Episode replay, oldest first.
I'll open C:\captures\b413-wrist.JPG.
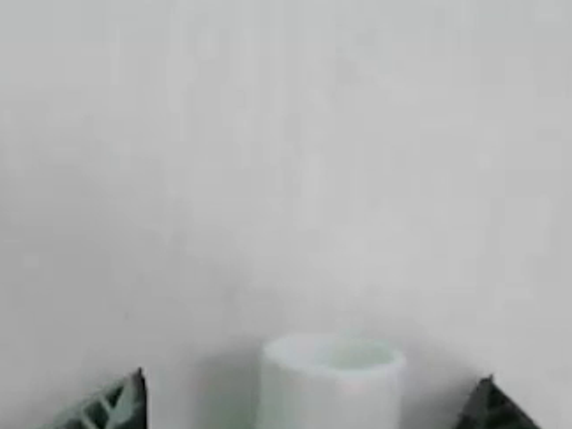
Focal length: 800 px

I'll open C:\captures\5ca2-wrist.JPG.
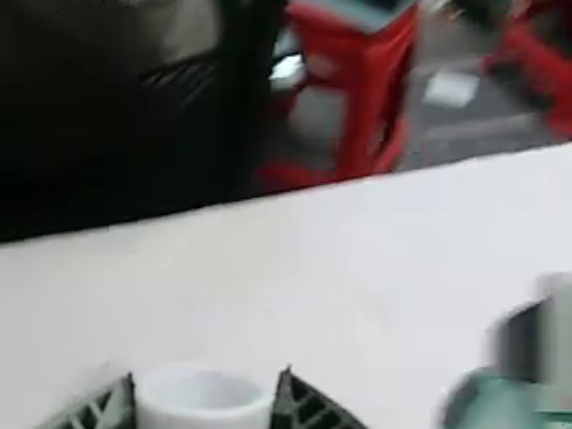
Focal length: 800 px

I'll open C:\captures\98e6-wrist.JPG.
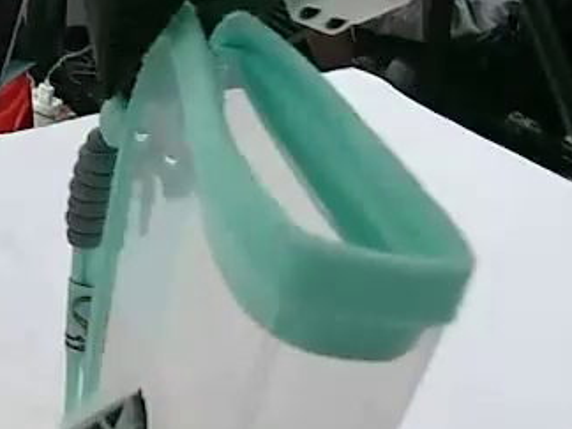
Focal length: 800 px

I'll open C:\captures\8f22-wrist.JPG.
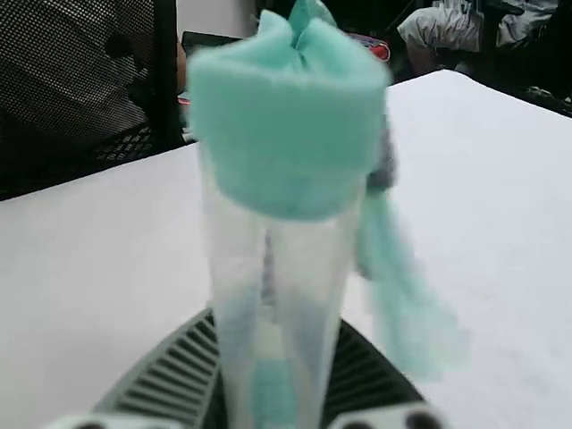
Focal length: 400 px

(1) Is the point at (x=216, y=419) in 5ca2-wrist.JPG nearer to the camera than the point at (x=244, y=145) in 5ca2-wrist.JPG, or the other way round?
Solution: The point at (x=216, y=419) in 5ca2-wrist.JPG, by the look of it.
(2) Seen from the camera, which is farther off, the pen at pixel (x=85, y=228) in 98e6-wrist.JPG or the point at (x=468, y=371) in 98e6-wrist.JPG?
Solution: The point at (x=468, y=371) in 98e6-wrist.JPG is the more distant one.
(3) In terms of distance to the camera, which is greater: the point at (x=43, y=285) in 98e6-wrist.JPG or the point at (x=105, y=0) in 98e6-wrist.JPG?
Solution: The farther one is the point at (x=43, y=285) in 98e6-wrist.JPG.
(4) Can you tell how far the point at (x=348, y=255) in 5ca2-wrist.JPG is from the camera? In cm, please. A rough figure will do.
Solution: That's 58 centimetres.
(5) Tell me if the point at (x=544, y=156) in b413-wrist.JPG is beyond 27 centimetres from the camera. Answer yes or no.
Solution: no
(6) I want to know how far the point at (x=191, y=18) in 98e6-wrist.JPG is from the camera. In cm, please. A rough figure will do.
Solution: It's 18 centimetres away.
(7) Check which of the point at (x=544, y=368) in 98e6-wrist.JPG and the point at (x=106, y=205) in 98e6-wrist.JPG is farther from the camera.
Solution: My answer is the point at (x=544, y=368) in 98e6-wrist.JPG.
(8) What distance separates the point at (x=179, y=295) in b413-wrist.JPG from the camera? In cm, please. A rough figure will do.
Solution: Its depth is about 13 centimetres.
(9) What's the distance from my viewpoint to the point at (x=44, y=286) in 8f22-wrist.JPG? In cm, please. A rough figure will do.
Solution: The depth is 31 centimetres.
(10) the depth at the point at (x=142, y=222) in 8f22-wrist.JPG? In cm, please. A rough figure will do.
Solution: It's 36 centimetres away.
